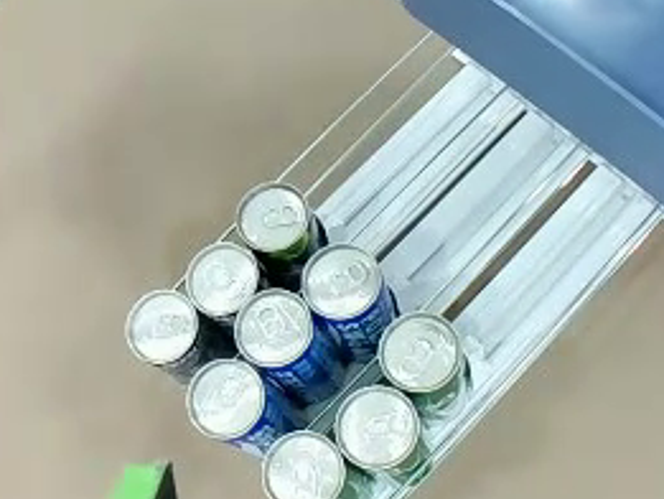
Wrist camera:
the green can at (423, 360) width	6.7 cm.
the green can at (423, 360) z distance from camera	56.0 cm.
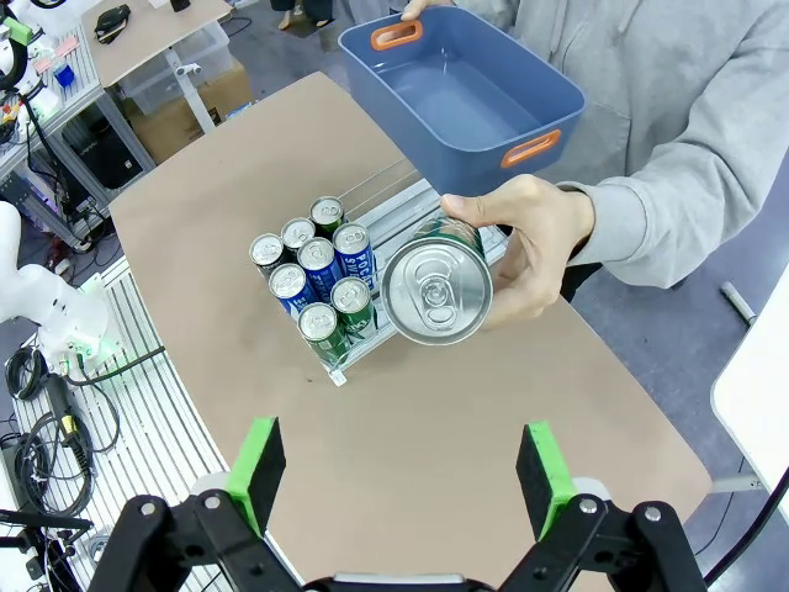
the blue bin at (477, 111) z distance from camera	56.2 cm.
